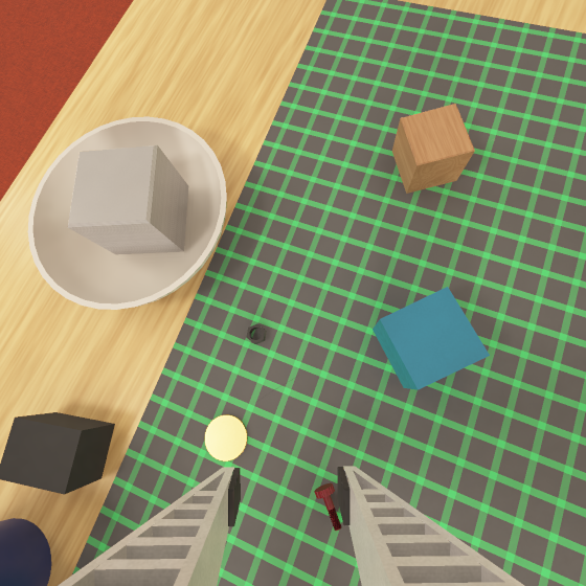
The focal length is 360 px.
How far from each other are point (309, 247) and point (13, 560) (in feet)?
0.685

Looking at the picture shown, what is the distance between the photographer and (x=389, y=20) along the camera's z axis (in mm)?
241

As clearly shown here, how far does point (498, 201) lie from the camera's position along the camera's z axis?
8.00 inches

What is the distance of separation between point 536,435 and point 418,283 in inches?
3.64

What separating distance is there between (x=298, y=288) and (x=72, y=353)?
139 mm

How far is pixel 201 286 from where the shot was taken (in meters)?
0.212

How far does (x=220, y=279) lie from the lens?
0.212 meters

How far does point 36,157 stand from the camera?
24.9 centimetres

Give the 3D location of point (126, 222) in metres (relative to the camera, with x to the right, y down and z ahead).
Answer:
(-0.080, -0.034, 0.173)

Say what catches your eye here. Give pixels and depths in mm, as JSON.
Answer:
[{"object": "cube", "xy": [431, 148], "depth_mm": 183}, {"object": "bolt", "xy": [329, 503], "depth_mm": 172}, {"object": "bowl", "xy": [127, 273], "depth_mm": 214}, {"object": "block", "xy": [429, 340], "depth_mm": 157}, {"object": "nut", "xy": [250, 332], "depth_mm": 199}, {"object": "coin", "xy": [226, 437], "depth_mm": 189}]

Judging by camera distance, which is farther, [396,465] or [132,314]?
[132,314]

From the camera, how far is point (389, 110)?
0.738 ft

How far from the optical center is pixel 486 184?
20.6cm

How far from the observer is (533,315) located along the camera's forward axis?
18.7 centimetres

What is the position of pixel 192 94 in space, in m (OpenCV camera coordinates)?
(-0.069, -0.136, 0.246)

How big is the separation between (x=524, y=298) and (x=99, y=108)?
29.7 centimetres

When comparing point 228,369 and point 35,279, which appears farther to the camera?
point 35,279
